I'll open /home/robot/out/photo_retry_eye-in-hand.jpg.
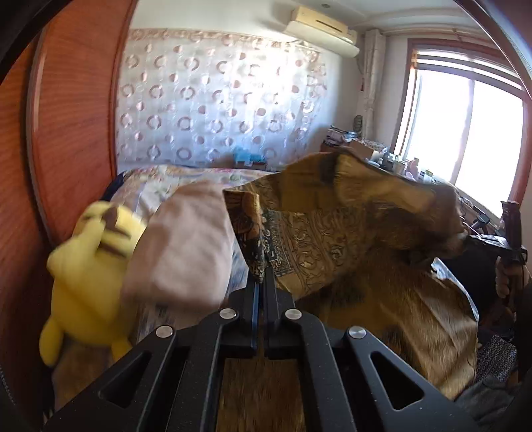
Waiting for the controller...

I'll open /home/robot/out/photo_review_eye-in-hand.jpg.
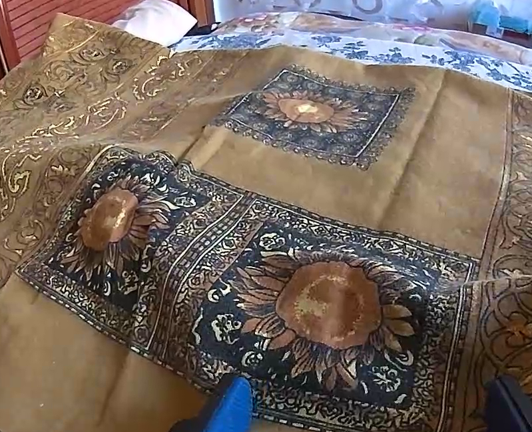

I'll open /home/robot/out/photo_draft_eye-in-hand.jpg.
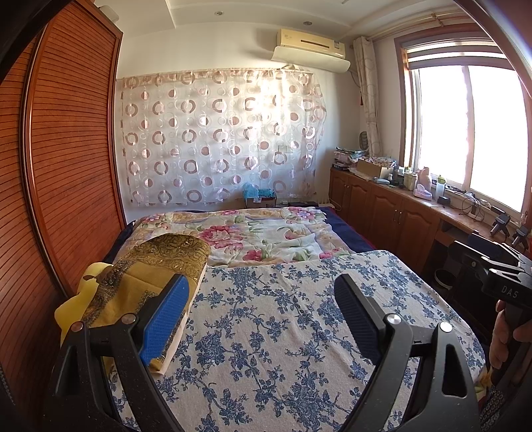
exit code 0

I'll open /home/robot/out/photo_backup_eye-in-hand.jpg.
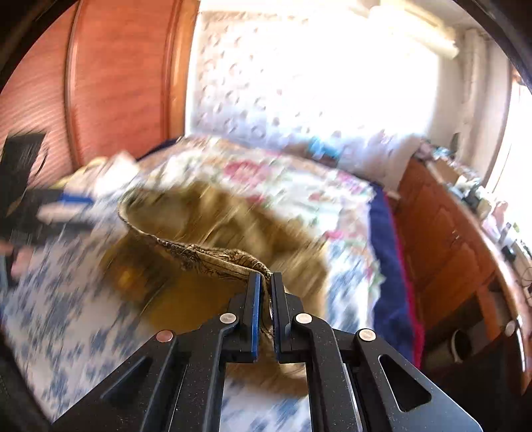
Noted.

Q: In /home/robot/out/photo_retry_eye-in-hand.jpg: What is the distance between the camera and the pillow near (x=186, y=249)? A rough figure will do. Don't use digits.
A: twenty-six centimetres
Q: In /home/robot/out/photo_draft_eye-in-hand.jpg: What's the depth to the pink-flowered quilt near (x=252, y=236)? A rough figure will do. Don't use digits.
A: one hundred fifteen centimetres
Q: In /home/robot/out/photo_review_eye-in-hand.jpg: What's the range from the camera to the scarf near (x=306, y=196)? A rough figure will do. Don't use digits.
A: eighteen centimetres
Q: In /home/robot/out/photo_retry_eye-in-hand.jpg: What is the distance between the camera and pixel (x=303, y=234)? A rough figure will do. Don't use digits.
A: fifteen centimetres
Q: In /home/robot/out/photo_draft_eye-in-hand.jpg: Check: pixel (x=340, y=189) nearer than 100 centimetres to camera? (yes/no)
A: no
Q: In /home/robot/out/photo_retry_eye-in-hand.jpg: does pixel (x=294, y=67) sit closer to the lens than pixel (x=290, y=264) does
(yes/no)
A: no
